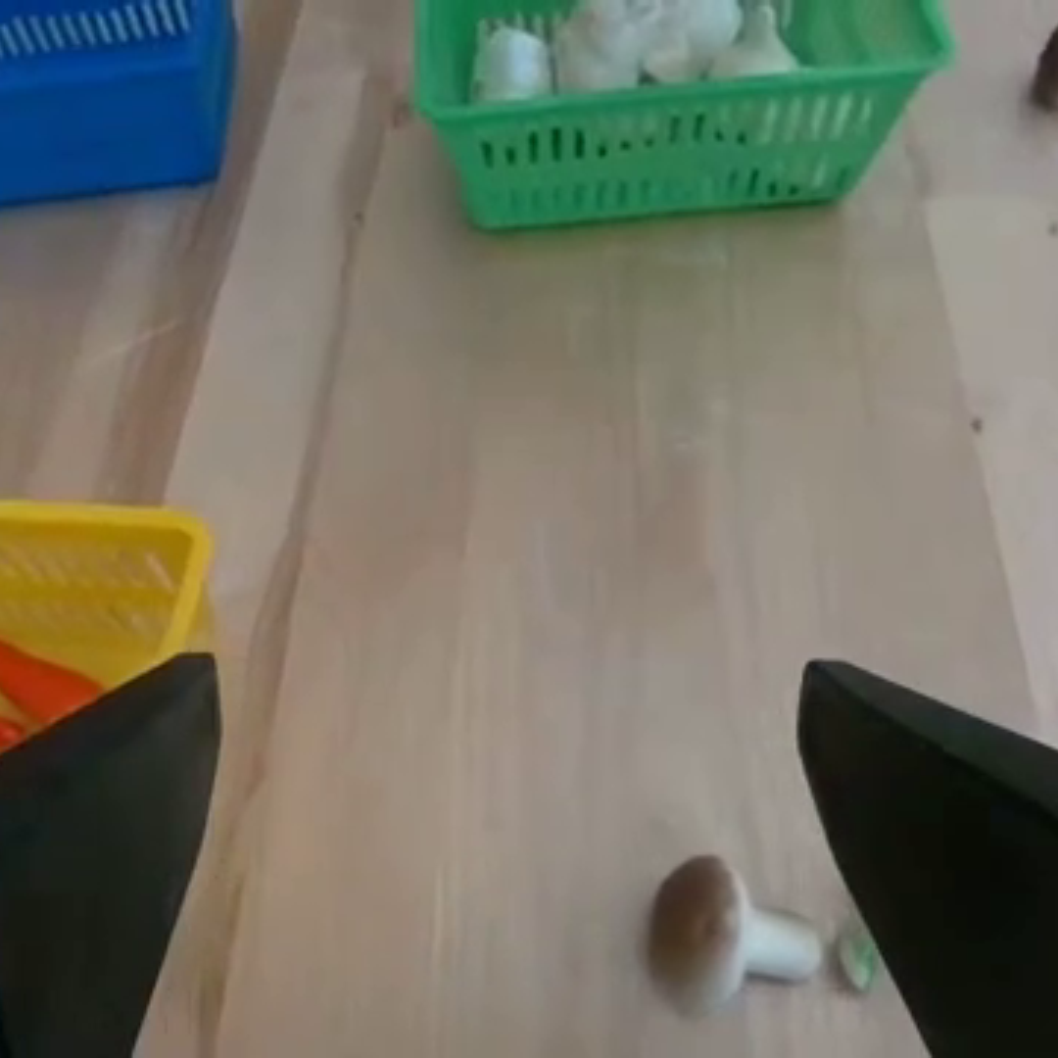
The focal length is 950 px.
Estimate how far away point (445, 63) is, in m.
0.31
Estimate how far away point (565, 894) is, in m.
0.22
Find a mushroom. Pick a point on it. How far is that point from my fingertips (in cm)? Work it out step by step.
Where the fingertips would meet: pixel (521, 695), depth ≈ 10.9 cm
Mushroom: pixel (715, 938), depth ≈ 18.8 cm
Ahead = object depth − fingertip depth = 18.8 − 10.9 = 7.9 cm
Right of the fingertips ≈ 4.6 cm
Down from the fingertips ≈ 6.2 cm
Distance = √(ahead² + right² + down²) = √(7.9² + 4.6² + 6.2²) = 11.0 cm
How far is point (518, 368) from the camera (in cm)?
29.7
